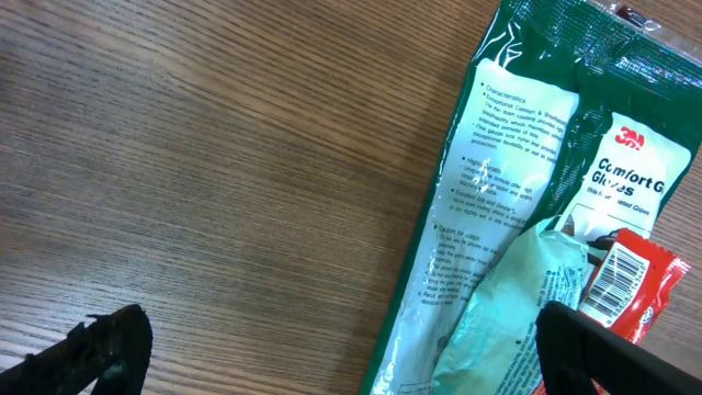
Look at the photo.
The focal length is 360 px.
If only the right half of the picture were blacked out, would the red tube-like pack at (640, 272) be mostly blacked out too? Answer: yes
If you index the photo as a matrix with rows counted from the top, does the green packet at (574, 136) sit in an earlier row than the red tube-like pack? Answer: yes
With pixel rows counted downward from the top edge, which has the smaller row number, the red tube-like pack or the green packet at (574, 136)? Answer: the green packet
